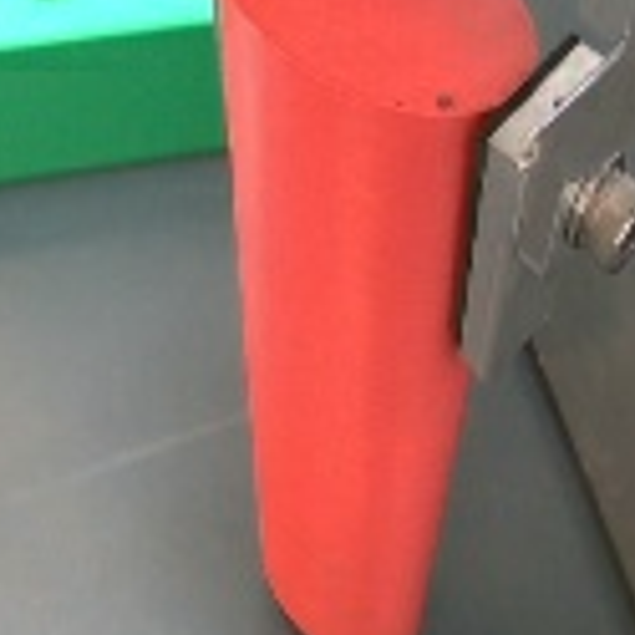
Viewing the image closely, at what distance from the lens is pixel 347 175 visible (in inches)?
4.89

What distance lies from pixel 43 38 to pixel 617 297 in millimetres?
210

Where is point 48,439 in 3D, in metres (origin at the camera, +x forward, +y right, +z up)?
(0.269, -0.091, -0.031)

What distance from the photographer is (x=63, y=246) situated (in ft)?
1.008

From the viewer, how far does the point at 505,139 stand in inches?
4.46

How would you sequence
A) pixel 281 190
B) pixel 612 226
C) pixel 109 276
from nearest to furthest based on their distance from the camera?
pixel 612 226, pixel 281 190, pixel 109 276

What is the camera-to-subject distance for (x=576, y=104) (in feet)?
0.361

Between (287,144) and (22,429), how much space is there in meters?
0.179

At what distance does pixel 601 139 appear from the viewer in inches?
4.49

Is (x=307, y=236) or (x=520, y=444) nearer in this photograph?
(x=307, y=236)

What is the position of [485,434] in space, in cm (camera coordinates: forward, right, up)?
(27.5, 5.9, -3.1)

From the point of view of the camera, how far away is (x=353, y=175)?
124mm

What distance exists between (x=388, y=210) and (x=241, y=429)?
15.7 cm

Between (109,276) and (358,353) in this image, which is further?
(109,276)

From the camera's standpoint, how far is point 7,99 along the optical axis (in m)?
0.296

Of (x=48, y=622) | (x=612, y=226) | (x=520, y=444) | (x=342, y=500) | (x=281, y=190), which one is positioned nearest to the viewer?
(x=612, y=226)

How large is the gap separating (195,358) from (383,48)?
177 millimetres

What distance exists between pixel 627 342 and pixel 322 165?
16.8 centimetres

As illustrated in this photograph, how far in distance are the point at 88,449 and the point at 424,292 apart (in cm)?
16.6

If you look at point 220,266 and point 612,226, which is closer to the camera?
point 612,226

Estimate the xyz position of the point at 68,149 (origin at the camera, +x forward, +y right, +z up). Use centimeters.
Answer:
(31.6, -9.8, 4.9)

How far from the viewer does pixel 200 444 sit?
27.0 centimetres

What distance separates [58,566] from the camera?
0.249 meters
